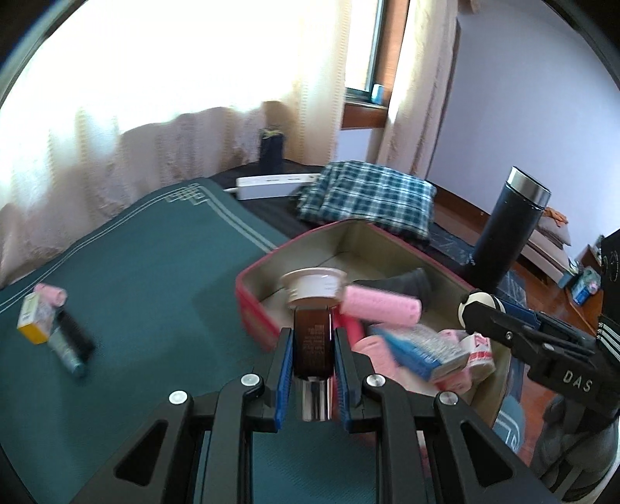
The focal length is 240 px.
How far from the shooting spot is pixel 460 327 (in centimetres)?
24.5

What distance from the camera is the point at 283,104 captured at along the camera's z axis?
49.5 centimetres

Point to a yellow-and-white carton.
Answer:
(35, 317)

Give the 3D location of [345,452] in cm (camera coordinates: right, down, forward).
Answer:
(2.6, 14.8, 15.2)

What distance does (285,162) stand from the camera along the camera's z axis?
0.556m

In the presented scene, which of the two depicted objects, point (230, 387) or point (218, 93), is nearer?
point (230, 387)

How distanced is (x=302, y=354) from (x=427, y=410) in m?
0.064

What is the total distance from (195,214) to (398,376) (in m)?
0.371

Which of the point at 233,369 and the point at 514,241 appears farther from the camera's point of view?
the point at 514,241

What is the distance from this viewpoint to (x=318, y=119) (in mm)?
484

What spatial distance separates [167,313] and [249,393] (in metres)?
0.205

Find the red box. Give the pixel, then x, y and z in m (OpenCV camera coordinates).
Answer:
(254, 306), at (-0.045, 0.026, 0.177)

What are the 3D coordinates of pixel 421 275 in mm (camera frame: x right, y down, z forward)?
(112, 4, 229)

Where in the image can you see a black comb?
(76,337)

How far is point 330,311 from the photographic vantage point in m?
0.121

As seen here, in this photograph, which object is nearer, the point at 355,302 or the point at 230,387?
the point at 230,387

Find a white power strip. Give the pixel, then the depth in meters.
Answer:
(277,182), 0.419 meters

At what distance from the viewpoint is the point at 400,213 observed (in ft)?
1.048

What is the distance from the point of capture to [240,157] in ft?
1.693

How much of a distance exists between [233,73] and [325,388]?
0.568 m

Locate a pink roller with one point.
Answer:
(50, 292)

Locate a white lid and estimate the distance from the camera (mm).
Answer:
(314, 280), 214 mm

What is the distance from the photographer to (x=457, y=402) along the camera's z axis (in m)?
0.061
